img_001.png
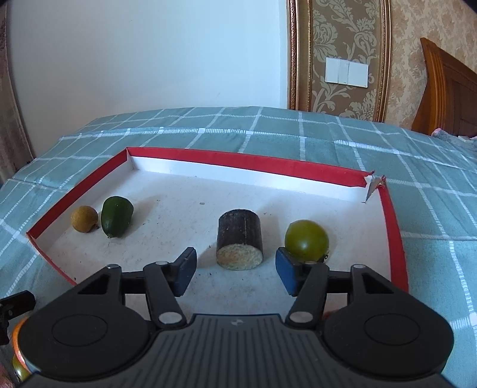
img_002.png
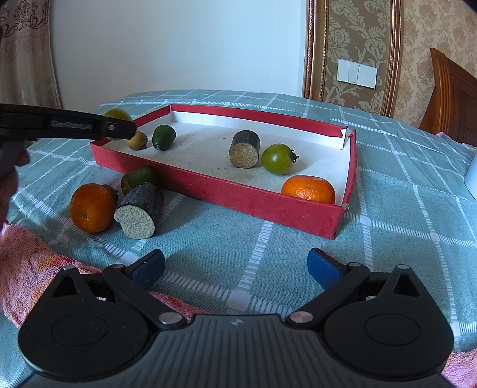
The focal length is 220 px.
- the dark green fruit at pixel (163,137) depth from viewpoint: 0.279 m
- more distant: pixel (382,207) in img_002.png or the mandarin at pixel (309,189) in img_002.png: Pixel (382,207) in img_002.png
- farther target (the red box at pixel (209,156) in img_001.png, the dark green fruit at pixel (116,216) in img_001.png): The red box
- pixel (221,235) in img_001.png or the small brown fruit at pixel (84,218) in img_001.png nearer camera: Pixel (221,235) in img_001.png
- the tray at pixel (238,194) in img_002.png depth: 0.178 m
